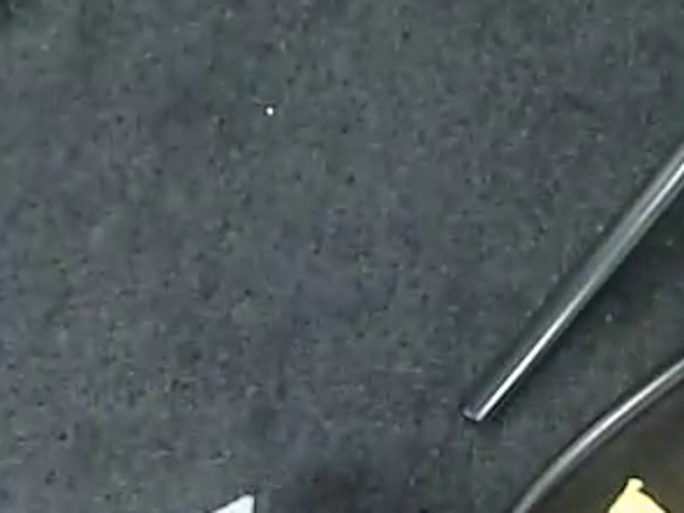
Measured from the camera, the surface at (167, 211) is 138 mm away.
The z-distance from the camera to the surface at (497, 280) is 138 mm.
The 3D distance between the surface at (149, 204) and the surface at (116, 479) comes to 36 mm.
Along the camera's viewing axis, the surface at (116, 479) is 132 mm out.
The range from the camera to the surface at (595, 199) is 140 mm.
Along the camera's viewing axis, the surface at (488, 331) is 137 mm out.
Relative to the camera, the surface at (149, 204) sits at a depth of 138 mm.
